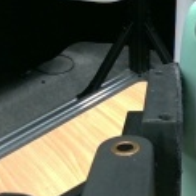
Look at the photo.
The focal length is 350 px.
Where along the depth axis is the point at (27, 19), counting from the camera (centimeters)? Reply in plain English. From the viewpoint of this photo, the point at (27, 19) is 167.9 cm away.
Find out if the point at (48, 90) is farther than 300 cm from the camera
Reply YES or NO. NO
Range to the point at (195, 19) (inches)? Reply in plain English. From the lens, the point at (195, 19) is about 3.5 in away.
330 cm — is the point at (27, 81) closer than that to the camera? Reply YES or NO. YES
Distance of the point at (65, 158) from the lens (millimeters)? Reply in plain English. From where the picture was taken, the point at (65, 158) is about 615 mm away.
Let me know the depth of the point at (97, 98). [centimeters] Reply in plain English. From where the picture was taken, the point at (97, 98) is about 174.0 cm away.
